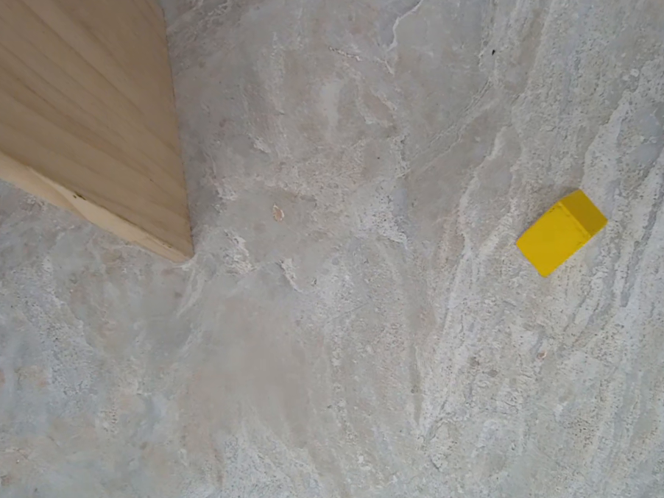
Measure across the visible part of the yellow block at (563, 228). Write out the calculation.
True size ≈ 5.6 cm
Endpoints: (528, 260), (593, 203)
Apparent size = √((593 − 528)² + (260 − 203)²) = 86 px
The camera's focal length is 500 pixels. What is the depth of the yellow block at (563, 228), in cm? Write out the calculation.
Distance = focal length × true size ÷ apparent size = 500 × 5.6 ÷ 86 = 32.6 cm
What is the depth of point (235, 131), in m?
0.371
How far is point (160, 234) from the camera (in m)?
0.310
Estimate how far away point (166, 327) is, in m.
0.342
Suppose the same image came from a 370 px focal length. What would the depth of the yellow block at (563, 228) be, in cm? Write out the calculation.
Distance = focal length × true size ÷ apparent size = 370 × 5.6 ÷ 86 = 24.1 cm
